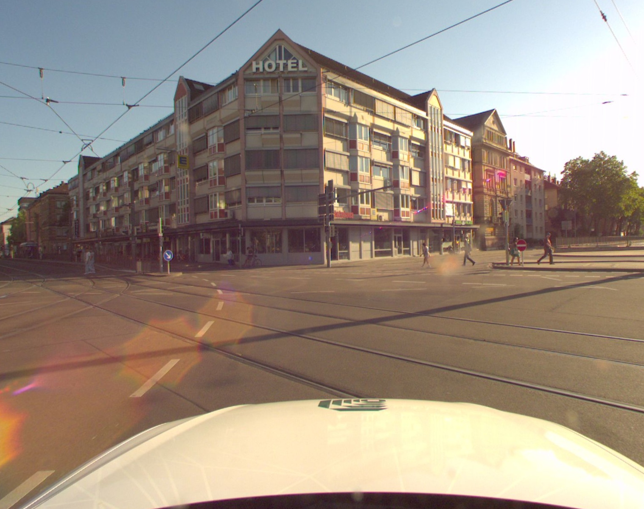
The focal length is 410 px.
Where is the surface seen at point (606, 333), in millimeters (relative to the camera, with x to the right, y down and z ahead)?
(4714, 1276, 6550)

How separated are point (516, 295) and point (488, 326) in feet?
14.2

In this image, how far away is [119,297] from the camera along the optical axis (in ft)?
47.0

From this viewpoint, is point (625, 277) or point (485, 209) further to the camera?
point (485, 209)

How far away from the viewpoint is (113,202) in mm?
64166

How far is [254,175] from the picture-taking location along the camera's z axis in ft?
113

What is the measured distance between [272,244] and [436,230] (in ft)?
67.0

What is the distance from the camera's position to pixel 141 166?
176ft

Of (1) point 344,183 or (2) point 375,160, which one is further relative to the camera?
(2) point 375,160

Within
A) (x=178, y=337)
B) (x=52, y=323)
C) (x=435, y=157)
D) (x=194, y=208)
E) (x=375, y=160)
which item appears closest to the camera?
(x=178, y=337)

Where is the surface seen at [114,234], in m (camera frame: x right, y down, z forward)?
(-30.98, -3.04, 63.88)

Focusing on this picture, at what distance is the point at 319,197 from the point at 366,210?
7065 millimetres

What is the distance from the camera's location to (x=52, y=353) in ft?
22.0

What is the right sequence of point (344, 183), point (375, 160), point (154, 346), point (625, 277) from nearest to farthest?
point (154, 346)
point (625, 277)
point (344, 183)
point (375, 160)

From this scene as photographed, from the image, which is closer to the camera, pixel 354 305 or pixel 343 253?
pixel 354 305

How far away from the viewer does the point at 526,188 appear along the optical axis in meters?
75.6

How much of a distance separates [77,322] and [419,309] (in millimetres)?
7751

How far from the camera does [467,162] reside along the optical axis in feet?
182

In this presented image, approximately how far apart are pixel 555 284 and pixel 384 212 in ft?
94.3

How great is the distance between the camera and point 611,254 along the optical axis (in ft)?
104

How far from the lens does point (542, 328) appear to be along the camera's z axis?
720 cm

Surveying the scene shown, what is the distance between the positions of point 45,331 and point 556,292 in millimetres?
12509

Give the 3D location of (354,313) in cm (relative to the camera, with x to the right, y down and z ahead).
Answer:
(77, 134, 956)
